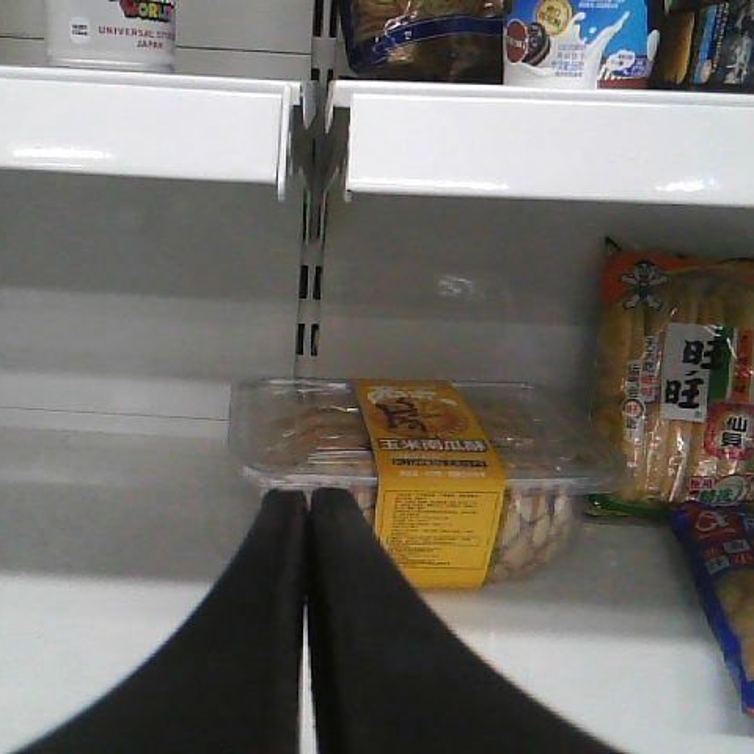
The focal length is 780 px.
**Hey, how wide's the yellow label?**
Just about 72 millimetres.

